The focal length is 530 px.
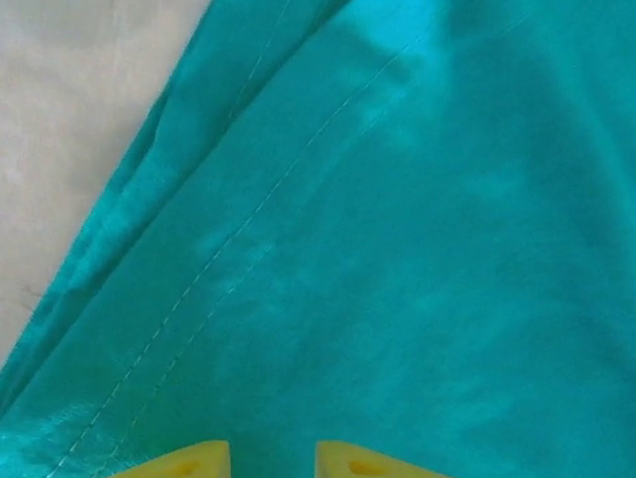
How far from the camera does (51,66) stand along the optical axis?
8.7 cm

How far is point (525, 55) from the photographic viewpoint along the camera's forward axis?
0.364 ft

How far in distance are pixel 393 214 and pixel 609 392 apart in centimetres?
7.3

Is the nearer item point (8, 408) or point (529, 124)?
point (8, 408)

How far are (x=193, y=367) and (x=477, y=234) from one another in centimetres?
6.4

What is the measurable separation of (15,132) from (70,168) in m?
0.011

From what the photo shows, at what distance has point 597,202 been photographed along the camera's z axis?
119 mm

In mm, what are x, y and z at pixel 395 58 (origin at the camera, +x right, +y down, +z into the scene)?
(15, -34, 104)

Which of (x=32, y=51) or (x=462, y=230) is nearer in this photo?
(x=32, y=51)

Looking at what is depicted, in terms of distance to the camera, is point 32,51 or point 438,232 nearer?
point 32,51

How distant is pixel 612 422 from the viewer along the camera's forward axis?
0.132m

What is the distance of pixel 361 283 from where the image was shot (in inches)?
4.21

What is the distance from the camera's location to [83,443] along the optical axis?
0.094 m

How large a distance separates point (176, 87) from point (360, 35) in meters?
0.036

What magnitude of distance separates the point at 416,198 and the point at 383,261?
0.014m

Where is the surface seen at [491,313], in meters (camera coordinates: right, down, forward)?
(0.038, 0.016, 0.118)

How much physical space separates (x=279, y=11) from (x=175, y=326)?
2.41 inches

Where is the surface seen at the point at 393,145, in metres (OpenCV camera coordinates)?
(0.015, -0.018, 0.106)

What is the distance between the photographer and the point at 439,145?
109 mm

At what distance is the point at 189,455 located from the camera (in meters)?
0.079

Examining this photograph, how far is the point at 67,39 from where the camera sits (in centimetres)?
8.8
